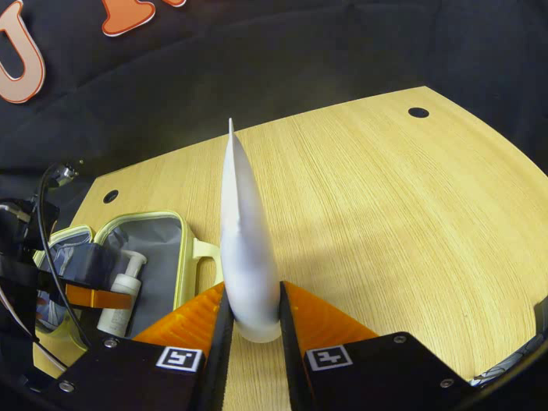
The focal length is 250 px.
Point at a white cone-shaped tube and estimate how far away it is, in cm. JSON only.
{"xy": [246, 243], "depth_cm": 10.1}
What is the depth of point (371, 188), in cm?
39.1
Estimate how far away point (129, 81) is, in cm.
46.7
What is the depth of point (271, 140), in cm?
58.7
